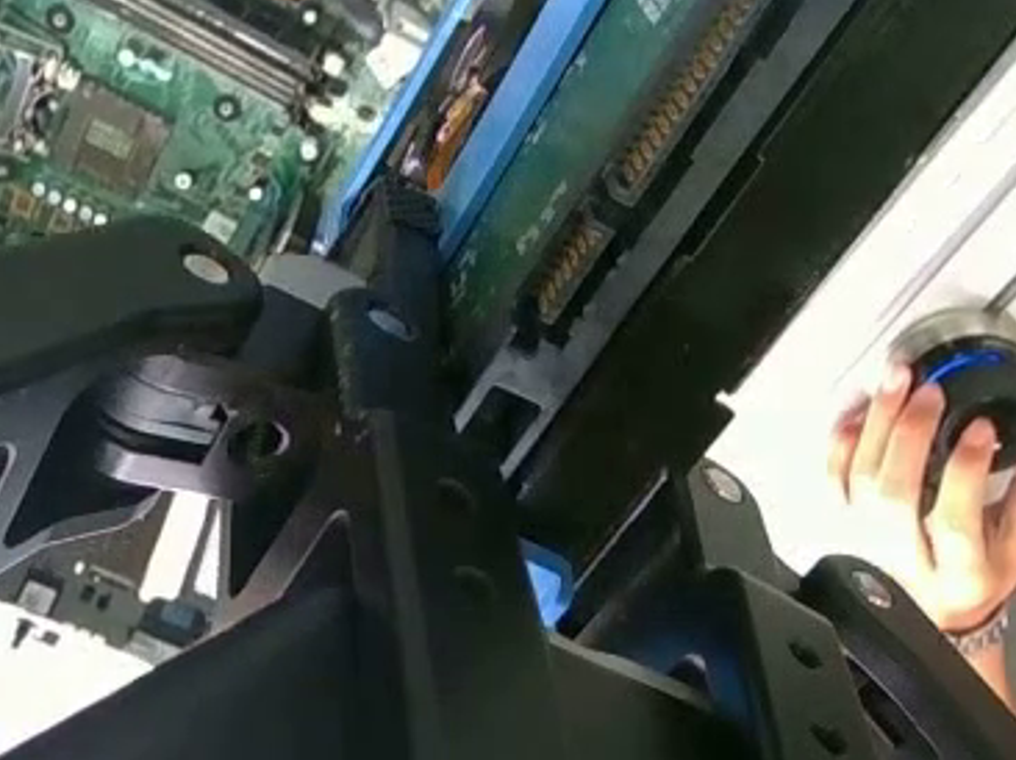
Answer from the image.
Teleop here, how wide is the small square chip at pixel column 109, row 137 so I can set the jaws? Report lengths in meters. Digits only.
0.042

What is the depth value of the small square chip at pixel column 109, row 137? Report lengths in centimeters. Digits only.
47.0

